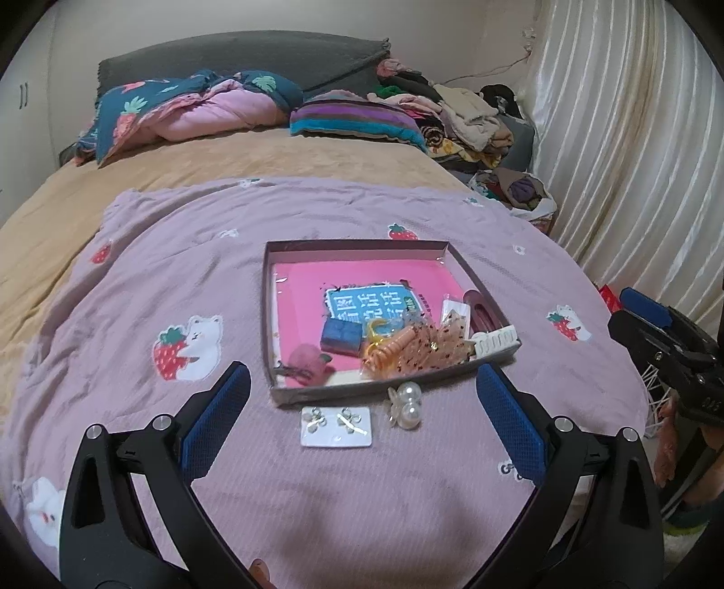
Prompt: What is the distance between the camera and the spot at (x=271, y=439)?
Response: about 219 mm

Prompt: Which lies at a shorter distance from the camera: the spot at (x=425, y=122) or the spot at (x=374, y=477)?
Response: the spot at (x=374, y=477)

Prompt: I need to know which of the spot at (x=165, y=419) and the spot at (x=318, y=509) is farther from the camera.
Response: the spot at (x=318, y=509)

